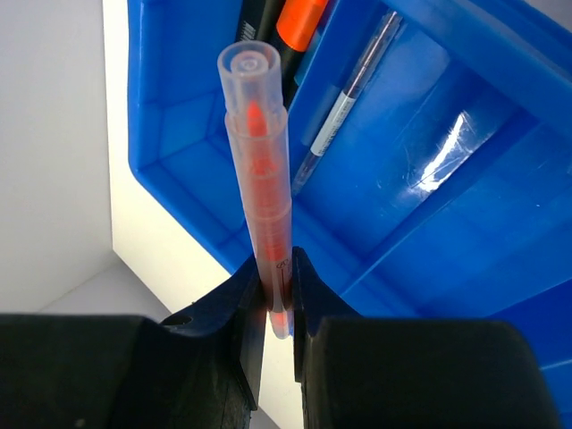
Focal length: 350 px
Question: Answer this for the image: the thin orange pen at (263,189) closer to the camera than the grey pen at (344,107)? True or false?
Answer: True.

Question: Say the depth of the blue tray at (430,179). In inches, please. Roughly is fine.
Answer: Estimated at 8 in.

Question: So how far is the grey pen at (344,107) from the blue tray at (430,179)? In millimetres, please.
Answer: That's roughly 65 mm.

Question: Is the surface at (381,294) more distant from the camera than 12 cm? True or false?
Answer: True.

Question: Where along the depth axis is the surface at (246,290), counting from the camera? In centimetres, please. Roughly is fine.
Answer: Maybe 10 cm.

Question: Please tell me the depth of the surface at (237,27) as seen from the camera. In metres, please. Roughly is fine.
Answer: It's roughly 0.22 m from the lens.

